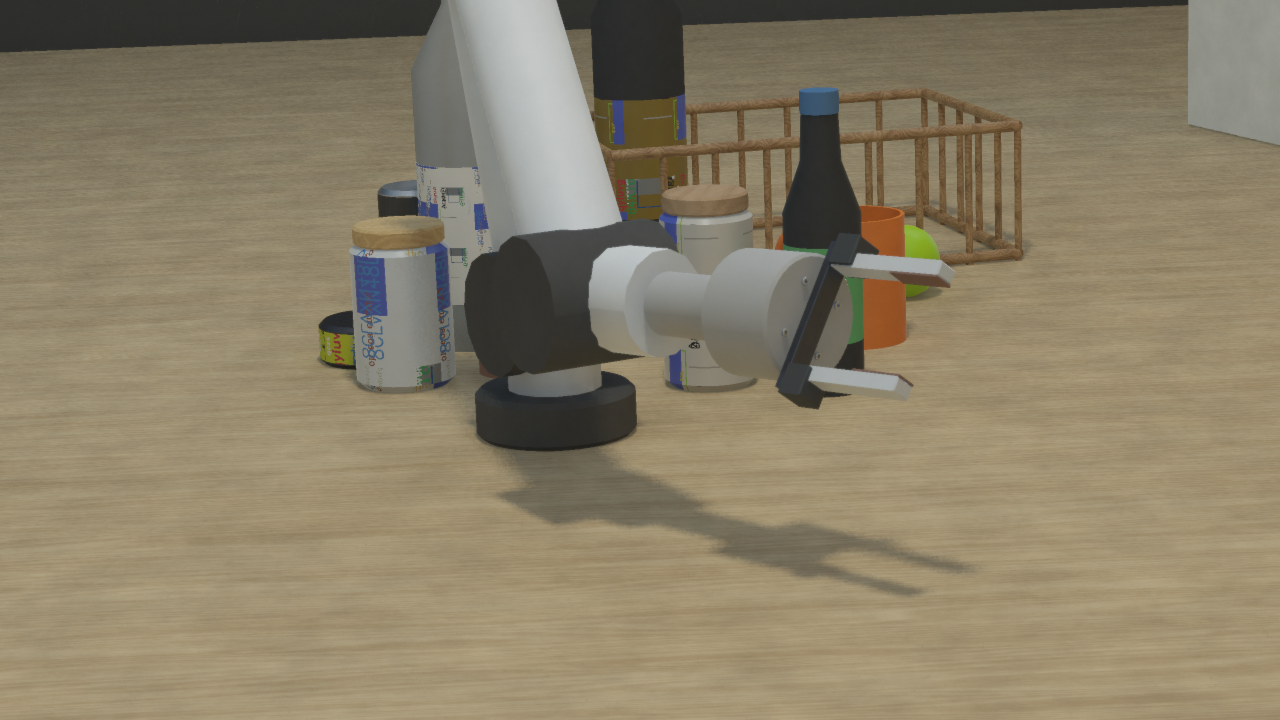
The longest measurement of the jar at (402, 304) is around 0.14 m.
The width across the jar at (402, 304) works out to 0.08 m.
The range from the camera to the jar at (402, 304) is 2.19 m.
